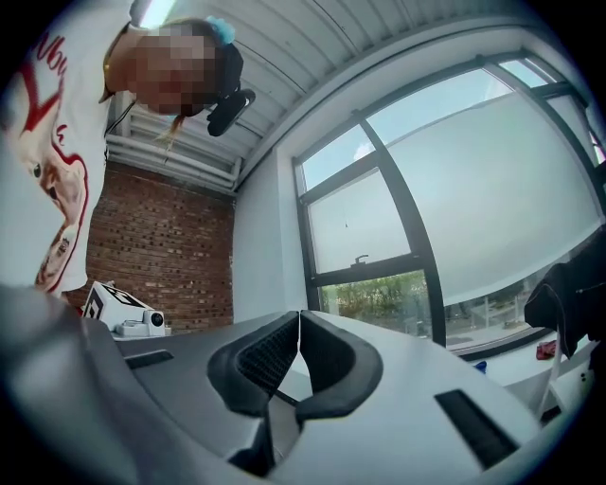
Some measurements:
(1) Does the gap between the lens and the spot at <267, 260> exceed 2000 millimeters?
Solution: nope
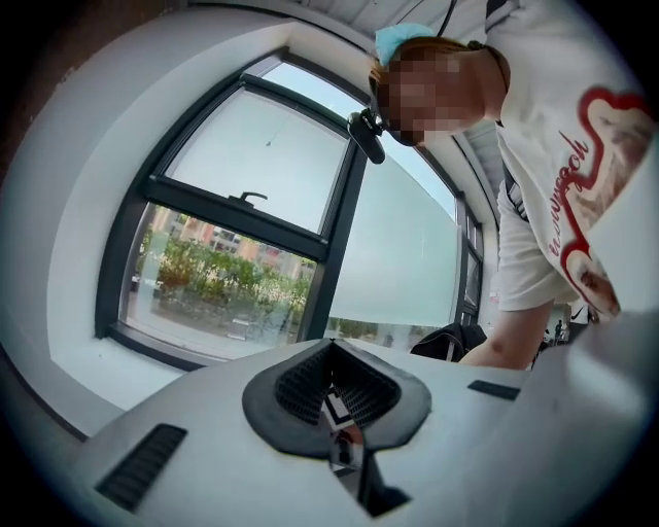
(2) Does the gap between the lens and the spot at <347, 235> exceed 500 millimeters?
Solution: yep
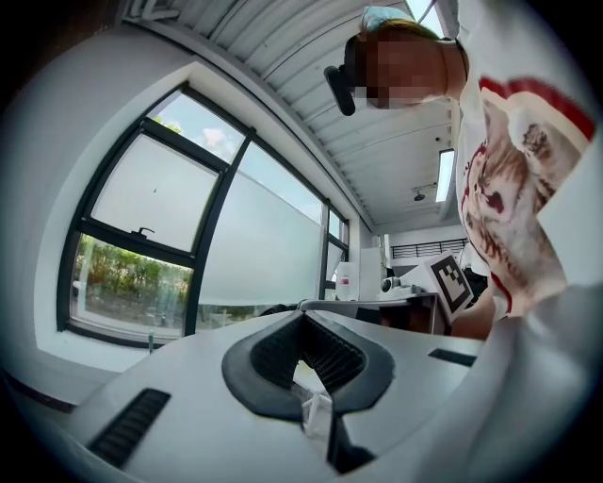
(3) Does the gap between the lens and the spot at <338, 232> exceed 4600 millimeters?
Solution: nope
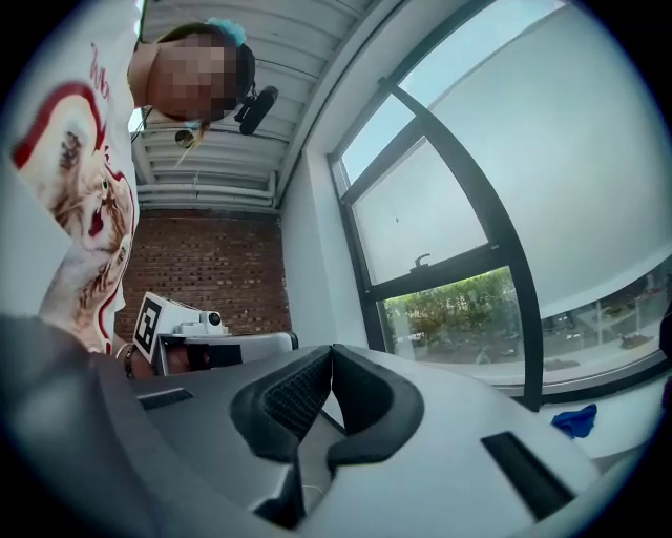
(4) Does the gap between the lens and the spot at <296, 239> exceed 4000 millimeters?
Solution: nope
